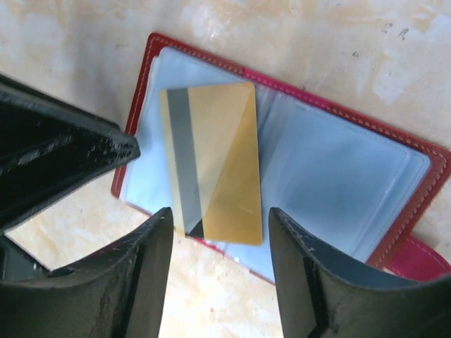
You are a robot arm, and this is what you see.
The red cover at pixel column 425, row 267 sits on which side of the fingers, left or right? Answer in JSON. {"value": "right"}
